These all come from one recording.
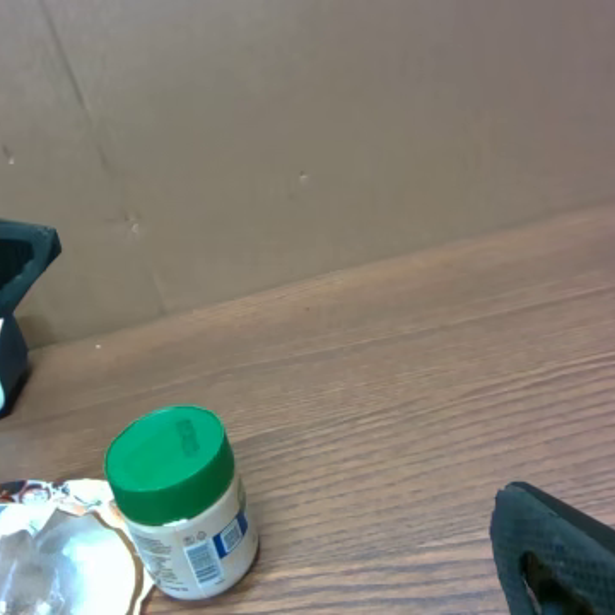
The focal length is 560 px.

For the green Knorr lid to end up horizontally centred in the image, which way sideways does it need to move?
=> right
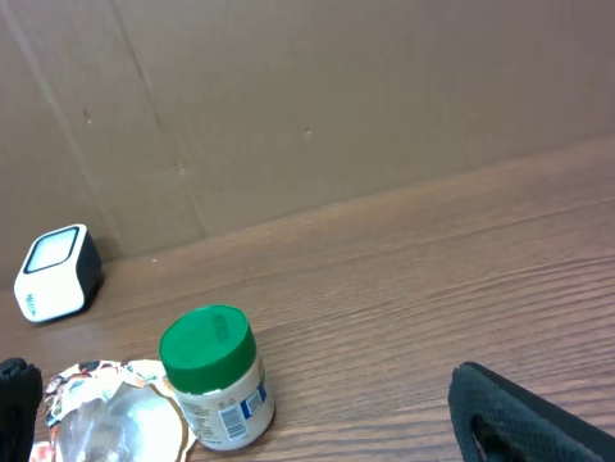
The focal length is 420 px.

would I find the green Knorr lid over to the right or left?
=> left
